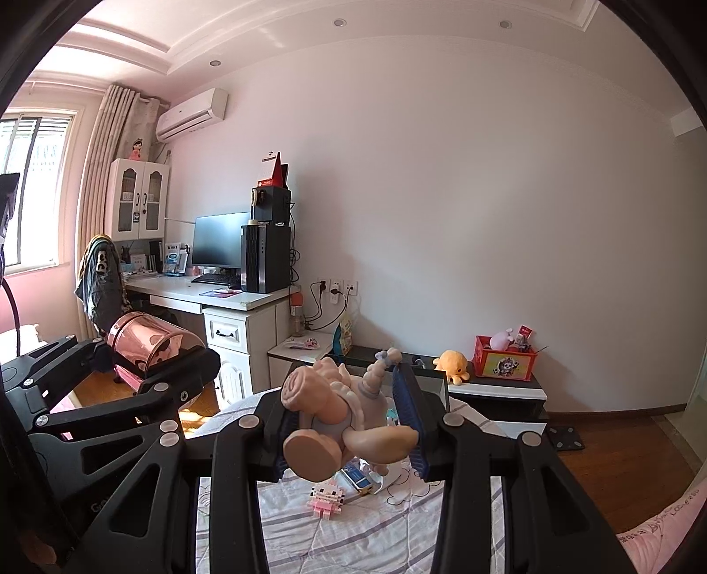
- I want to know how far pixel (488, 94) is from the camera. Measure in feet. Roughly is fine.
= 4
- Which one is closer up, pixel (144, 169) or pixel (456, 383)?
= pixel (456, 383)
- Camera distance of pixel (356, 163) in feet? Roughly is fine.
= 5
- Work out how far pixel (115, 258) is from the camera's viewpoint. Measure in feet. Roughly is fine.
= 4
- depth of pixel (222, 226)
Measure in feet. Roughly is fine.
= 5
